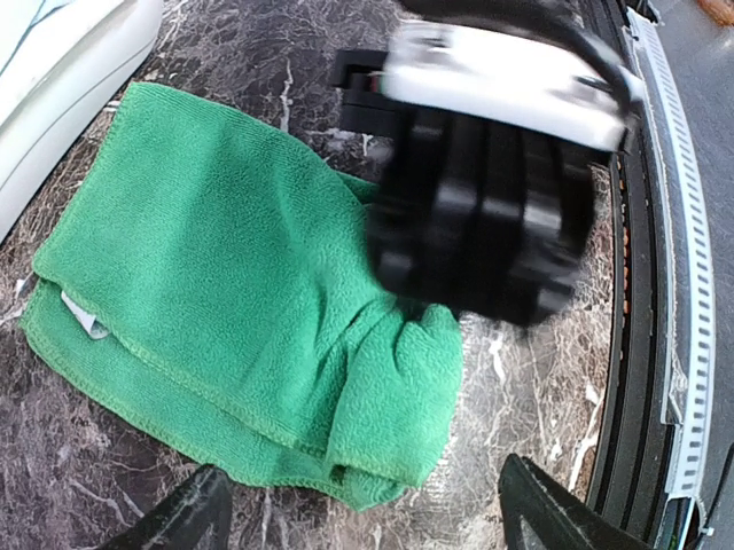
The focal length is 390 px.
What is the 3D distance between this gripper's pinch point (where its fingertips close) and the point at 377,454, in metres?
0.037

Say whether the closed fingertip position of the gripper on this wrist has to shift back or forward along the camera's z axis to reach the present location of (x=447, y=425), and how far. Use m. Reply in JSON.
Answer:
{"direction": "forward", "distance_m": 0.048}

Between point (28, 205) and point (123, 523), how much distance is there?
193mm

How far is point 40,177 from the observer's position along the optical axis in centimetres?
17.5

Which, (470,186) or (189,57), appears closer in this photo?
(470,186)

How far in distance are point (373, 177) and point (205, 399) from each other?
0.144 meters

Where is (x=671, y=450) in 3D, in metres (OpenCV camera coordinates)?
(0.223, 0.124, 0.198)

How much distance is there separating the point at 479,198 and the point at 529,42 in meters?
0.052

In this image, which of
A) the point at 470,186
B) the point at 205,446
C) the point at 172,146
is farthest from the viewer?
the point at 172,146

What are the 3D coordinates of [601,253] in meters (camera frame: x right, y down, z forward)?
(0.161, -0.015, 0.226)

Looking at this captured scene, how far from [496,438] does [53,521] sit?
250 millimetres

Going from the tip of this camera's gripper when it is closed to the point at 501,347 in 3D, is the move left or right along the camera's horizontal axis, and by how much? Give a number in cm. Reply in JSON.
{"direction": "right", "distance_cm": 7.5}

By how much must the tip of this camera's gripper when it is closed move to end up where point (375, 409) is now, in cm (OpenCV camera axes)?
(0.4, -0.6, 4.4)

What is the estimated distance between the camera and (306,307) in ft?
0.556

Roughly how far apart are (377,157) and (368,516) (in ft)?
0.632

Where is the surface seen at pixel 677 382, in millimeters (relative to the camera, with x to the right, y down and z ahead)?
(225, 74, 206)

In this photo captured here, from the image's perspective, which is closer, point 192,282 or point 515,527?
point 515,527

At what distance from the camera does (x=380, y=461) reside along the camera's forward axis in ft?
0.419

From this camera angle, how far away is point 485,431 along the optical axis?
18.8 centimetres

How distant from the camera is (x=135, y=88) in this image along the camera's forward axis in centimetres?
17.7

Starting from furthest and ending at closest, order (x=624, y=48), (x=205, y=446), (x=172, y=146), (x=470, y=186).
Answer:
(x=624, y=48) > (x=172, y=146) > (x=205, y=446) > (x=470, y=186)

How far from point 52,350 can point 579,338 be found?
28.9cm

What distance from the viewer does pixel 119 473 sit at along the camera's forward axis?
157mm

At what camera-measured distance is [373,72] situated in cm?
11.8

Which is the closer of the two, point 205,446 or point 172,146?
point 205,446

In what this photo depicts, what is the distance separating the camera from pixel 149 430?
0.153m

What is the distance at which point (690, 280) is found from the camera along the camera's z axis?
231 millimetres
